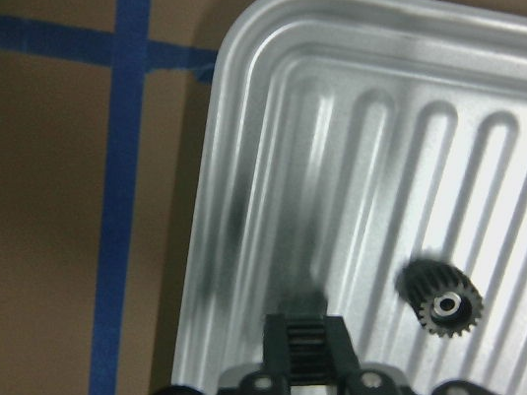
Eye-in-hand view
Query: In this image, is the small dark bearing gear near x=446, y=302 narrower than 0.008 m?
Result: Nope.
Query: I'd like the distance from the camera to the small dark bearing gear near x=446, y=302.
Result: 15.0 cm.
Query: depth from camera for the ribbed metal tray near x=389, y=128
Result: 14.4 cm.
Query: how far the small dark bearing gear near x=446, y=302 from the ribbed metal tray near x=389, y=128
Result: 6.0 cm.
